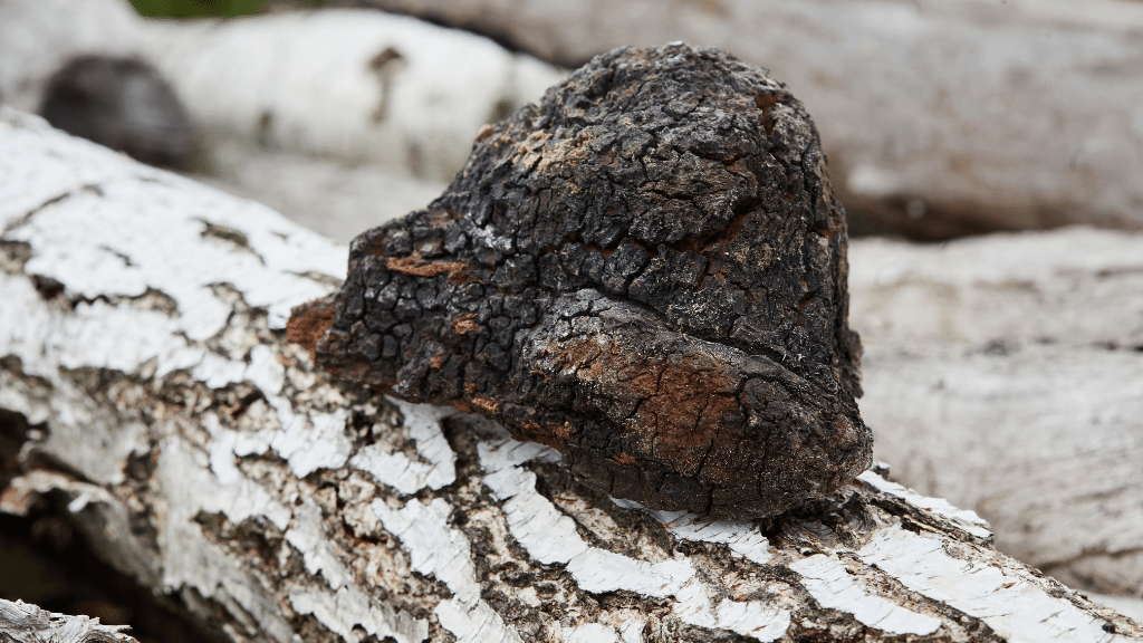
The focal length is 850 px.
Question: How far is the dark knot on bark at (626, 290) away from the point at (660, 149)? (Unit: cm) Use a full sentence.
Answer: The real-world distance between the dark knot on bark at (626, 290) and the point at (660, 149) is approximately 4 centimeters.

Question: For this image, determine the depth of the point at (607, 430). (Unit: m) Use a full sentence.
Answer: From the lens, the point at (607, 430) is about 0.23 meters away.

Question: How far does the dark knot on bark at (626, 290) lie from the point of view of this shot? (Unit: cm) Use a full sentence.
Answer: The camera is separated from the dark knot on bark at (626, 290) by 24 centimeters.

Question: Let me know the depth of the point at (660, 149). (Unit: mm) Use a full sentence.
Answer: The point at (660, 149) appears at a camera distance of 234 millimeters.

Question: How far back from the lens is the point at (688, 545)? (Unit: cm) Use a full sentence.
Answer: In this image, the depth of the point at (688, 545) is roughly 24 centimeters.

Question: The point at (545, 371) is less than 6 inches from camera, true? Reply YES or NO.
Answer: NO

